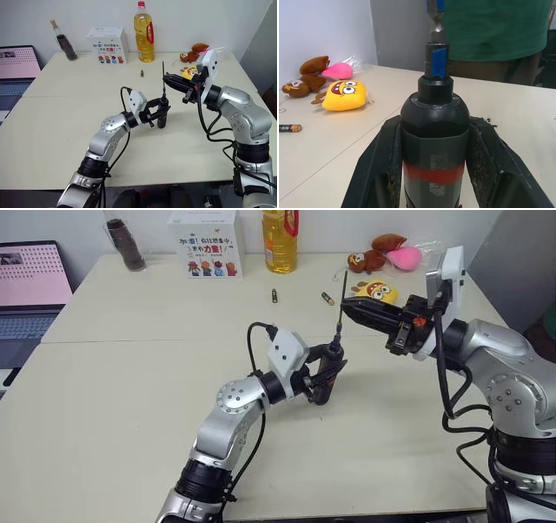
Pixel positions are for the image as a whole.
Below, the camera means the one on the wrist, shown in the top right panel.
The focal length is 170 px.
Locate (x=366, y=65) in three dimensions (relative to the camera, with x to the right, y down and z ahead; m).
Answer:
(-0.203, -0.160, 0.691)

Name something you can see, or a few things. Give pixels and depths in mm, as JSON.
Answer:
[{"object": "screwdriver", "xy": [435, 149], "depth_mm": 74}]

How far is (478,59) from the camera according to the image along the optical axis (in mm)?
576

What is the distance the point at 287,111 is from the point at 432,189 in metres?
0.430

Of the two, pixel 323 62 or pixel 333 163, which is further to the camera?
pixel 323 62

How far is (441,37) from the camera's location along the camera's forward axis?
0.072 meters

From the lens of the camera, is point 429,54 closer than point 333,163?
Yes

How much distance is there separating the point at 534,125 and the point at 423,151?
317mm

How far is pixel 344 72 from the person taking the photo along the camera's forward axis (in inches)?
21.67

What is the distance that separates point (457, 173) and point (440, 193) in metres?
0.014

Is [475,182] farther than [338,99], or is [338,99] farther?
[338,99]

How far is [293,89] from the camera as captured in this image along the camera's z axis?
17.22 inches

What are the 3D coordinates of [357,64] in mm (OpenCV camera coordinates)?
(-222, -153, 640)

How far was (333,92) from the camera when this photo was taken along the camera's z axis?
0.359 meters

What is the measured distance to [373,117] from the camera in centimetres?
35.7

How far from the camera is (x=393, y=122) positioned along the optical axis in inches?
3.29

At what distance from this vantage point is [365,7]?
2.399 feet

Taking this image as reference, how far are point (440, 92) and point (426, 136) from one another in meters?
0.020
